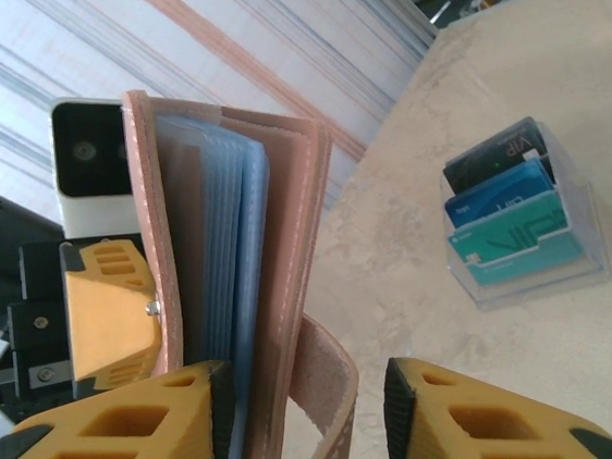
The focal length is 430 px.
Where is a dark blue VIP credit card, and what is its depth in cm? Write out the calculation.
Pixel: (525, 180)
Edges: (447, 214), (545, 172)
Apparent span = √((545 − 447)² + (214 − 172)²) = 107 px
Physical span ≈ 8.7 cm
Depth = focal length × physical span ÷ apparent span = 430 × 8.7 ÷ 107 = 35.0 cm
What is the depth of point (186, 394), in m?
0.074
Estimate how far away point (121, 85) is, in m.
0.648
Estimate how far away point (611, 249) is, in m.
0.311
